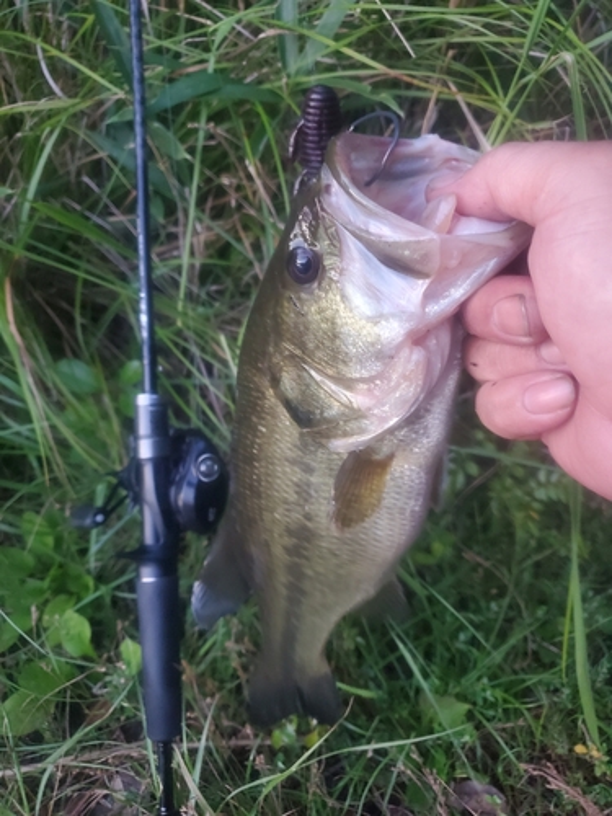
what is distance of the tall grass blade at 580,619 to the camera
0.654m.

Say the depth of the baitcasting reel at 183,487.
0.608m.

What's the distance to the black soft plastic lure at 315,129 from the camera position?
0.543m.

